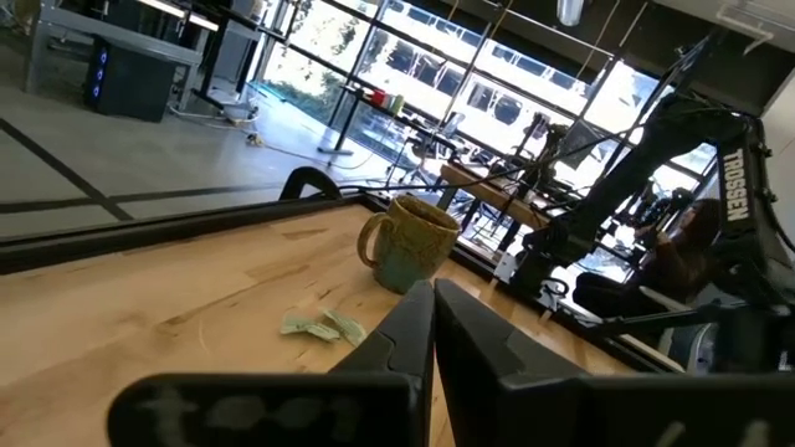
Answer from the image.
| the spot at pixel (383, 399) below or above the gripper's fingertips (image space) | below |
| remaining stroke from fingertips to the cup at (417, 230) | 37.1 centimeters |
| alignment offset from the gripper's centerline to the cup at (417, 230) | 1.0 centimeters to the right, then 11.7 centimeters down |
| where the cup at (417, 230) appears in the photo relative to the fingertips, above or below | above |
